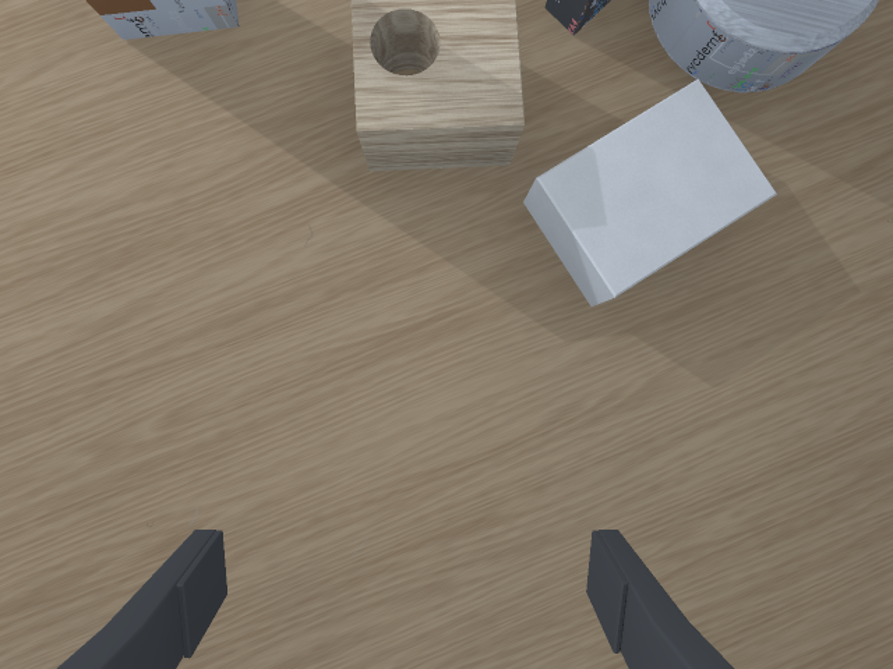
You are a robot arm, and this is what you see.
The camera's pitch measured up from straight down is 4°.
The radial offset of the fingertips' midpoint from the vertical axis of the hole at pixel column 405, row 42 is 0.167 metres.
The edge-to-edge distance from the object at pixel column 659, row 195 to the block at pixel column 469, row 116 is 0.018 metres.
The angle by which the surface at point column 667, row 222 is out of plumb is 90°.
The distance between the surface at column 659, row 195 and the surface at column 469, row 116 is 0.079 metres.
